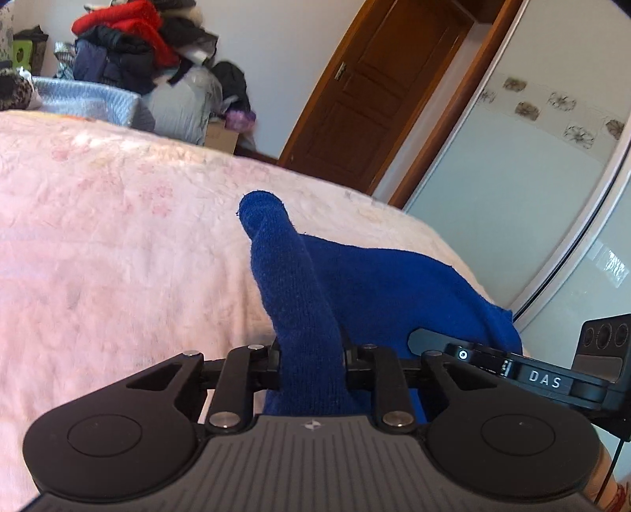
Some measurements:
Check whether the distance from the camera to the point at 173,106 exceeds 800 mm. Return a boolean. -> True
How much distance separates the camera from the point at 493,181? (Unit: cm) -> 93.5
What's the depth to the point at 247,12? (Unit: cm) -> 145.5
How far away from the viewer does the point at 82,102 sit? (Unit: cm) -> 45.1
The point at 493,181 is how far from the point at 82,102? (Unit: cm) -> 131.3
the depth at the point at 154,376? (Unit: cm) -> 7.7
